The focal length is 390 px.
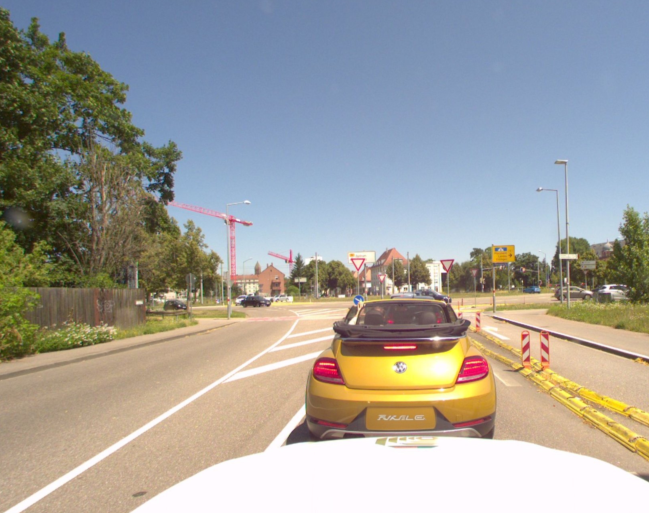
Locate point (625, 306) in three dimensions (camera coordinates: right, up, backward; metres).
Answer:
(14.54, -2.33, -16.23)

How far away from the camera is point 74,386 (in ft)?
27.1

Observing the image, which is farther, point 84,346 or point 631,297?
point 631,297

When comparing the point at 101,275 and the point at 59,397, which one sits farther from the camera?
the point at 101,275

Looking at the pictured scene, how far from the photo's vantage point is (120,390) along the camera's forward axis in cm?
742

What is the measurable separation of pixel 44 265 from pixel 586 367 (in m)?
17.5

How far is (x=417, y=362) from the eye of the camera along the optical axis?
128 inches

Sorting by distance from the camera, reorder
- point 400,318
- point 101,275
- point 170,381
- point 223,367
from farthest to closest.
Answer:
point 101,275
point 223,367
point 170,381
point 400,318

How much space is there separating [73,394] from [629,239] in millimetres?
26376

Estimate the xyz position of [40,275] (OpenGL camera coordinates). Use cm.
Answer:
(-954, -76, -1584)

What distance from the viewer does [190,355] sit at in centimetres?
1156

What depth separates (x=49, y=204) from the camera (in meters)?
18.4

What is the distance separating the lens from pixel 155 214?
26250 millimetres

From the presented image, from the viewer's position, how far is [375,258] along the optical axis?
25691 millimetres

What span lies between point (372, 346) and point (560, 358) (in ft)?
20.7

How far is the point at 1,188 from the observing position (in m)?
17.8

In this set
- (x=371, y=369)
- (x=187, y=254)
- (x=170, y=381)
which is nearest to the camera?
(x=371, y=369)

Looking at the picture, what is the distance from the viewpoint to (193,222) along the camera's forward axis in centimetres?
4058

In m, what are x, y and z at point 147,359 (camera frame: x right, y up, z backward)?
(-4.60, -2.78, -11.50)

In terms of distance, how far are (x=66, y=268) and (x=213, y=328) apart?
21.1 ft

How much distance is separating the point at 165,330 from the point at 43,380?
36.4 ft

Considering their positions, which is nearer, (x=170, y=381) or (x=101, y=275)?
(x=170, y=381)

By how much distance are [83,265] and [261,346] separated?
531 inches
